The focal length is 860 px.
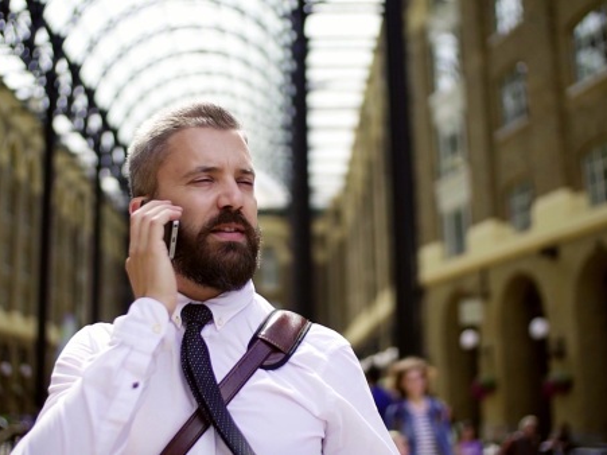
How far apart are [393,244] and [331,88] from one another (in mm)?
14719

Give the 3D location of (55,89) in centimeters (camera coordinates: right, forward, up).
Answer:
(-560, 1931, 312)

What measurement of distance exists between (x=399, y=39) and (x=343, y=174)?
34.8 m

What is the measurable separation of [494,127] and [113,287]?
4418 cm

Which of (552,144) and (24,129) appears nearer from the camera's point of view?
(552,144)

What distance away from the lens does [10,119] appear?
38.8 meters

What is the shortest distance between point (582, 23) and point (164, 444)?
20.6 meters

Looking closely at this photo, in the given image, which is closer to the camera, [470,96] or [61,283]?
[470,96]

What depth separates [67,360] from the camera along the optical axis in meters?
1.68

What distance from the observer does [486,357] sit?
79.9 ft

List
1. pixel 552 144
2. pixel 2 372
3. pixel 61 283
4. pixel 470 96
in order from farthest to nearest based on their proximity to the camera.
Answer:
pixel 61 283 → pixel 2 372 → pixel 470 96 → pixel 552 144

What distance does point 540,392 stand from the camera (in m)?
23.7

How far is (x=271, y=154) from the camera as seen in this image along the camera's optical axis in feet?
142

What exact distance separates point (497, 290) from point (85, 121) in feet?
40.3

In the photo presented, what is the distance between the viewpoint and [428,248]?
28648mm

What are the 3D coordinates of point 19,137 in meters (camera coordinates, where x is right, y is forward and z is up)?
(-13.66, 41.01, 4.31)

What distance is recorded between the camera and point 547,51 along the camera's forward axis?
69.7 feet

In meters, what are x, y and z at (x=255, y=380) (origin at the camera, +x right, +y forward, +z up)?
(-0.09, 1.56, -0.28)

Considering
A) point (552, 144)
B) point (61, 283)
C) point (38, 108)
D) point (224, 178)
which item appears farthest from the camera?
point (61, 283)

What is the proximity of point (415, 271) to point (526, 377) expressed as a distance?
13349 mm

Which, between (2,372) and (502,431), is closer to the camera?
(502,431)

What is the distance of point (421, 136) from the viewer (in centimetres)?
2944

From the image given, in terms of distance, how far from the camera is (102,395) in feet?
4.63
